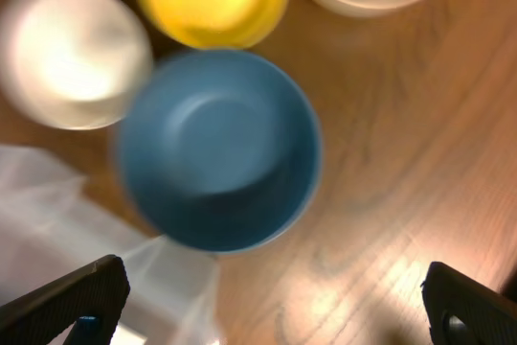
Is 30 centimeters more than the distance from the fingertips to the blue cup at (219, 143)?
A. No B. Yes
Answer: B
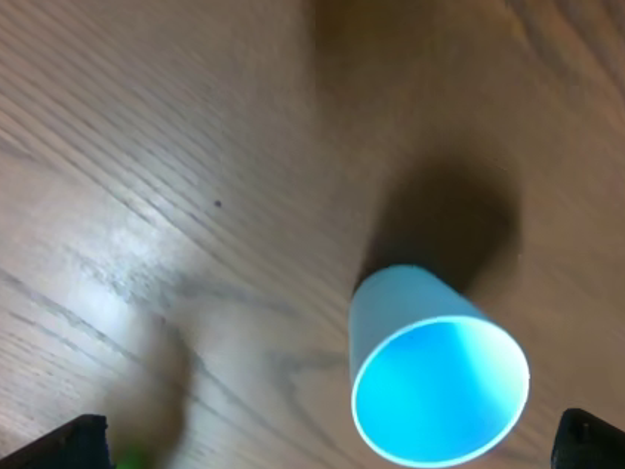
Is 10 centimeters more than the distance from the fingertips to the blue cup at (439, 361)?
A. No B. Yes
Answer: A
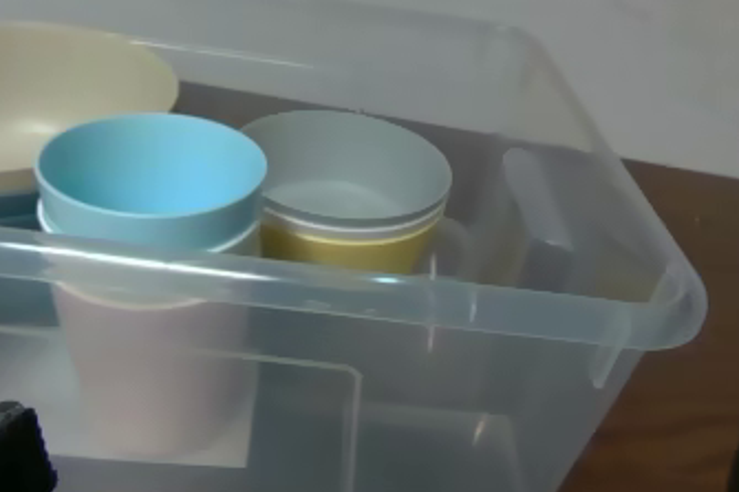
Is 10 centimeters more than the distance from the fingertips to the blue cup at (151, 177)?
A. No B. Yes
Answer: A
